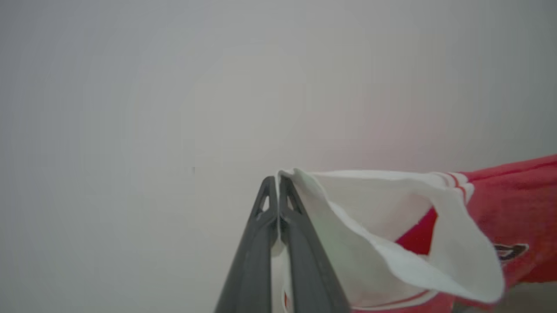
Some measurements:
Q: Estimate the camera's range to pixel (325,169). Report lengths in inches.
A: Approximately 13.7in.
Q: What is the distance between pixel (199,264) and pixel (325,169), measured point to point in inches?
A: Approximately 10.7in.
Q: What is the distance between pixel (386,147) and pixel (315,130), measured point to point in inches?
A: Approximately 4.6in.
